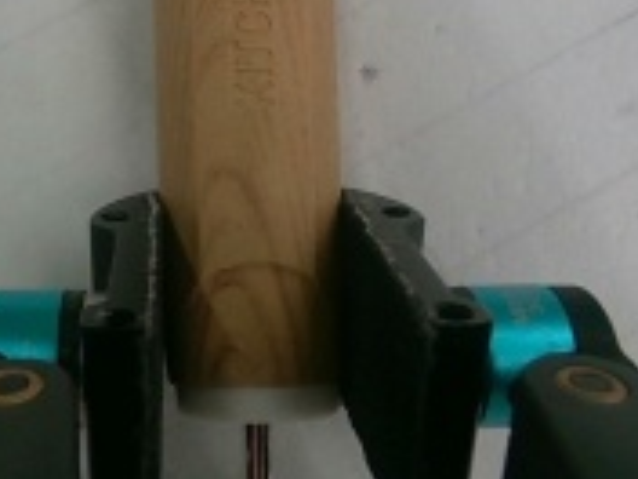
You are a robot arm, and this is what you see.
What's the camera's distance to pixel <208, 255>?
Looks like 8.3 centimeters.
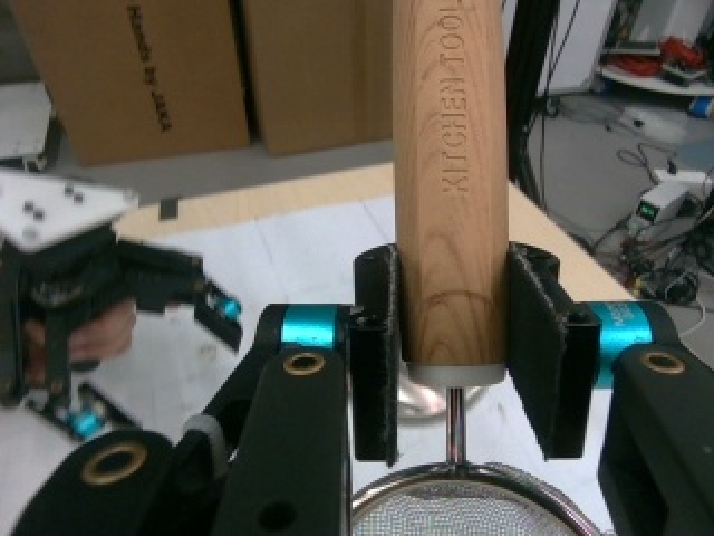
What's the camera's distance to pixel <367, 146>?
Looks like 204.1 centimeters.
